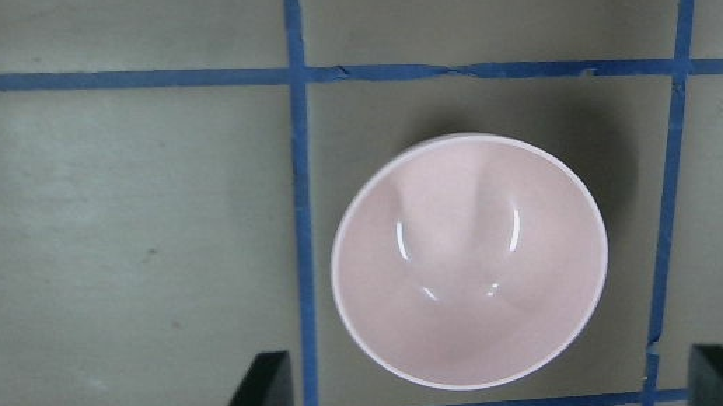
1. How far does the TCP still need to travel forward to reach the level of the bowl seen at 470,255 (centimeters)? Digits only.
23.3
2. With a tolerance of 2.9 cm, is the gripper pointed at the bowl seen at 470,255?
no
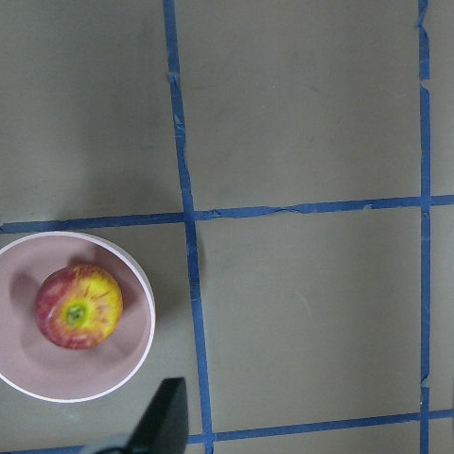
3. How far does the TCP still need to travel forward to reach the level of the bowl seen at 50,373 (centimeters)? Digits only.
22.9
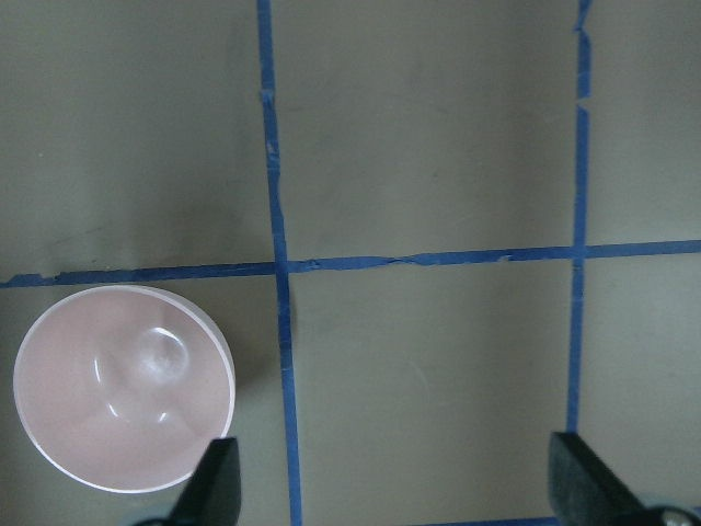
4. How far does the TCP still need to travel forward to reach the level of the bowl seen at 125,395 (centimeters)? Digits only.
24.8
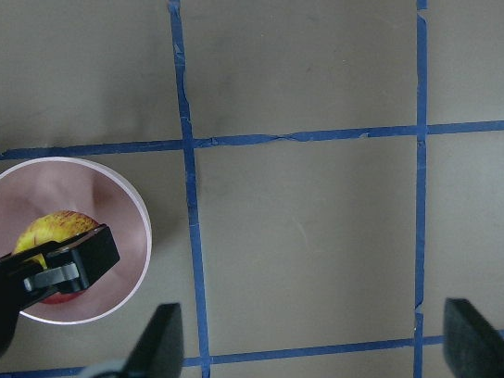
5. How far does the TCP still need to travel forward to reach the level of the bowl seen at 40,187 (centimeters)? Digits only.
25.5
